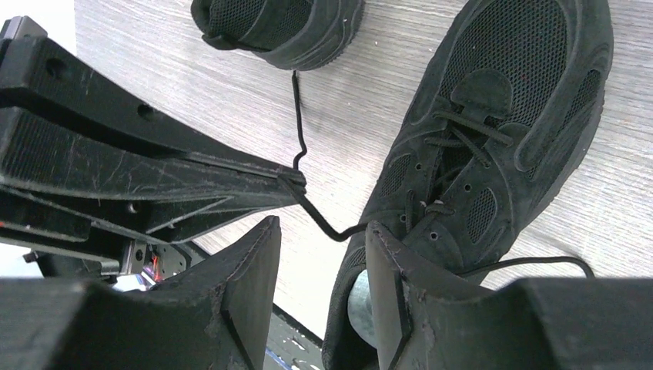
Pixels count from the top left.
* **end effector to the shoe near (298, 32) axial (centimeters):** 15.1
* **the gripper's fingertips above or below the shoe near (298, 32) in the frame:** below
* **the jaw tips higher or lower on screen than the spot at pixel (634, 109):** lower
